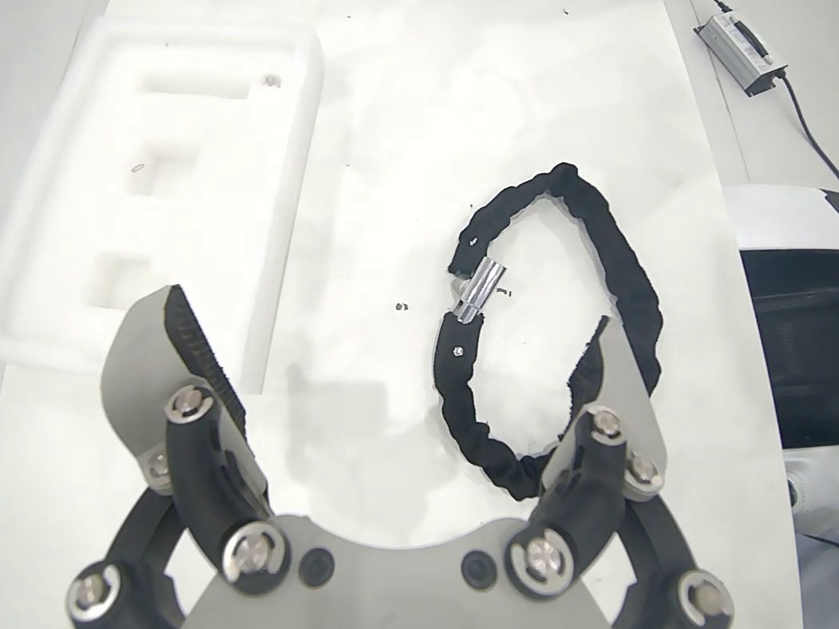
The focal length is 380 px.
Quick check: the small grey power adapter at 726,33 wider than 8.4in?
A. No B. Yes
A
